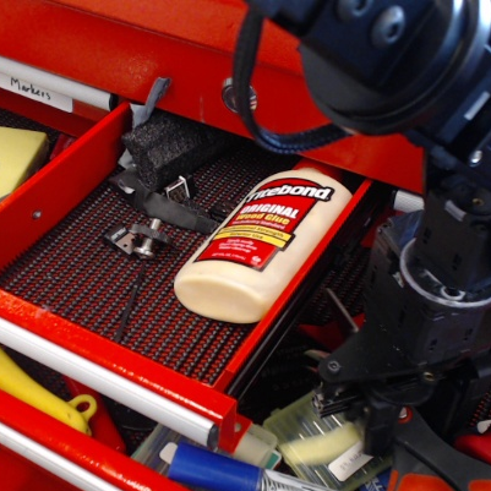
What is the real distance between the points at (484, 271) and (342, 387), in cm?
8.4
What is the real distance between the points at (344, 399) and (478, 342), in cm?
6.2
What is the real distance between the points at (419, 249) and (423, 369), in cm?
5.5
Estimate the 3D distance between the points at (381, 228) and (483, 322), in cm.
6.6
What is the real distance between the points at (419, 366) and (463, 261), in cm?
6.1
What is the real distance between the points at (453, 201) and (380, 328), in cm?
8.0
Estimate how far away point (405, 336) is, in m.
0.301
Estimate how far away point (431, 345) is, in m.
0.296
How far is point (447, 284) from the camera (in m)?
0.273
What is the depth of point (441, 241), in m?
0.267
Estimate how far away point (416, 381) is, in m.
0.327
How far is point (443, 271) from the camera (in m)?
0.272
